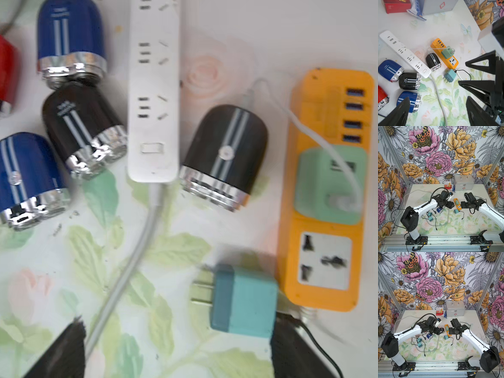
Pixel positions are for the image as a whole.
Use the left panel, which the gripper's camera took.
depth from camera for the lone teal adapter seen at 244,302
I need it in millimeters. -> The camera is 207 millimeters from the lone teal adapter seen at 244,302.
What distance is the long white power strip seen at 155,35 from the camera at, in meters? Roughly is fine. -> About 0.23 meters.
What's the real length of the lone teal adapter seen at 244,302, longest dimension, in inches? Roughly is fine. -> I'd guess 3 inches.
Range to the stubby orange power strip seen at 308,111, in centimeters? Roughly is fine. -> It's roughly 21 centimeters from the lens.
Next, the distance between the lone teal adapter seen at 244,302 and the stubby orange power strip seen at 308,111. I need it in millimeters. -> Roughly 136 millimeters.
